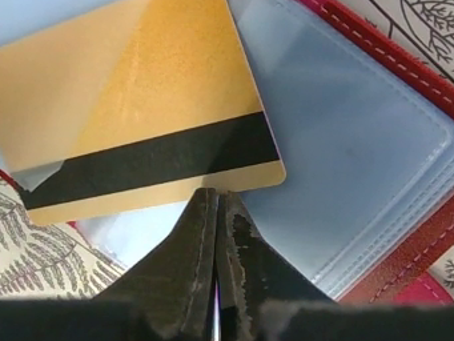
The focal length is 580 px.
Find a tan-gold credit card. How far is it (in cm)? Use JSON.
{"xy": [119, 100], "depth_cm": 14.9}
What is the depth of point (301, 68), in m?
0.131
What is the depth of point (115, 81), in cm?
14.8
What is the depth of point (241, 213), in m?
0.122
